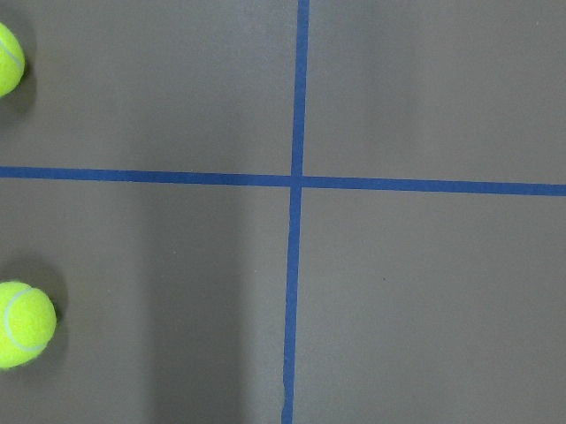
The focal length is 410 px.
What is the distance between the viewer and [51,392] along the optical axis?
14.66 inches

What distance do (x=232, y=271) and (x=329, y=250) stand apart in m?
0.09

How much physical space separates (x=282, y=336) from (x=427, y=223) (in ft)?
0.54

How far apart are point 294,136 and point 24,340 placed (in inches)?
10.77

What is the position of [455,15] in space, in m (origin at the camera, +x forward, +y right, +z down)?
(0.353, 0.150, -0.170)

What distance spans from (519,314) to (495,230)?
0.258 feet

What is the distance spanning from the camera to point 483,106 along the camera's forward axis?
1.165ft

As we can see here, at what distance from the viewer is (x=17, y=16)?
36.2cm

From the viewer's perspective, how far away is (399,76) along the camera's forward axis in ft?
1.17

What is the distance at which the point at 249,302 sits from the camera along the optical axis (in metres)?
0.37

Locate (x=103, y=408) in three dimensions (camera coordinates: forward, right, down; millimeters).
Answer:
(372, -164, 181)

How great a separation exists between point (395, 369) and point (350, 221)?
0.456ft

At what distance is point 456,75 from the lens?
35.5 centimetres

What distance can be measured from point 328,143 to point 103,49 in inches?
8.51

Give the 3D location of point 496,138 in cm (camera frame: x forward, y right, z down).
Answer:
(35.6, 18.6, -6.3)

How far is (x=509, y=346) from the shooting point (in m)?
0.36

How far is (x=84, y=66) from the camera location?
36.3 cm

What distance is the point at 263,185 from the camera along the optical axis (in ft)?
1.19
